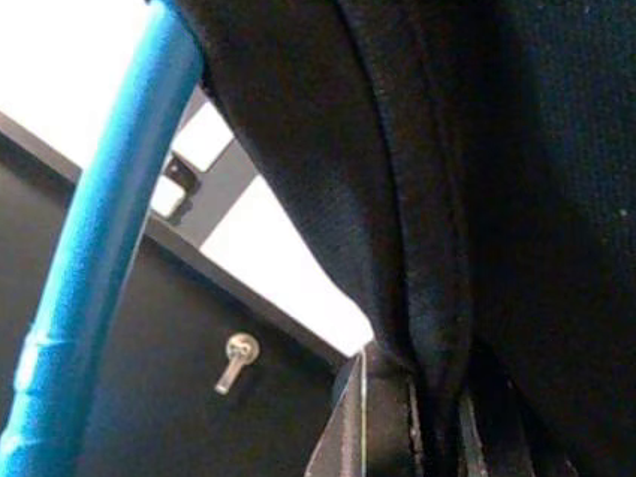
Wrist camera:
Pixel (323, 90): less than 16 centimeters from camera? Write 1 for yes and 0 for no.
1
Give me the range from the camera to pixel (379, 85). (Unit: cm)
6.3 centimeters
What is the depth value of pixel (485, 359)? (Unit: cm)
7.8 centimeters
